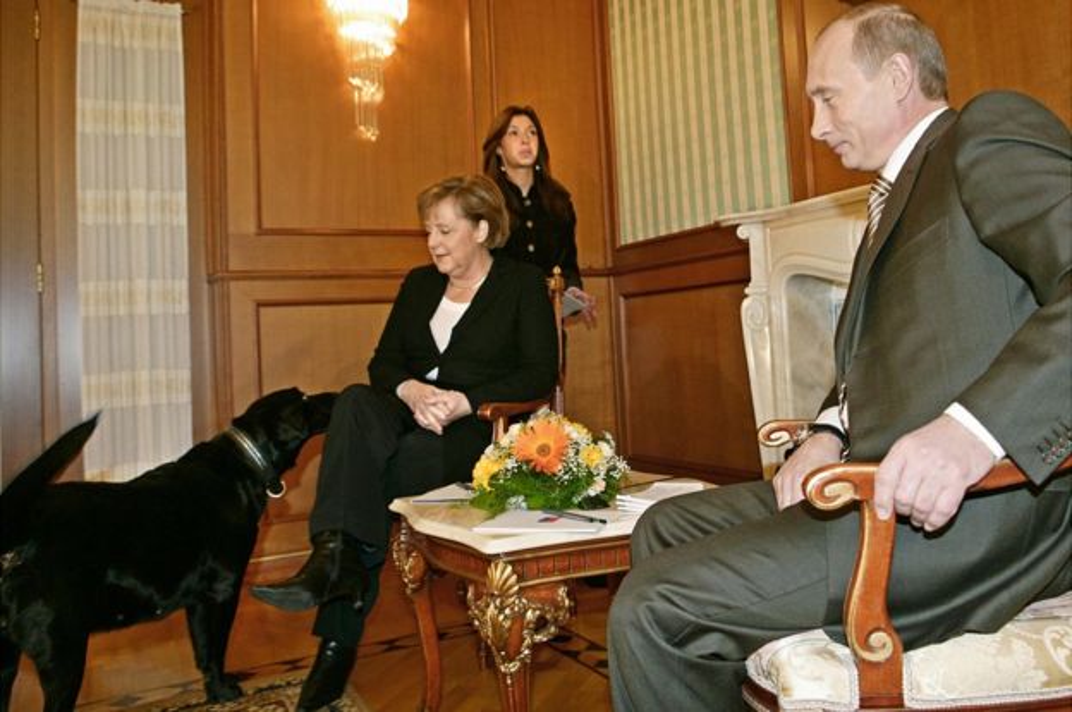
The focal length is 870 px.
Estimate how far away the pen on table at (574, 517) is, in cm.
187.9
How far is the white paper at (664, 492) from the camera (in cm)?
209.0
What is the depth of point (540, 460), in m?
1.994
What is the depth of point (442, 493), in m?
2.244
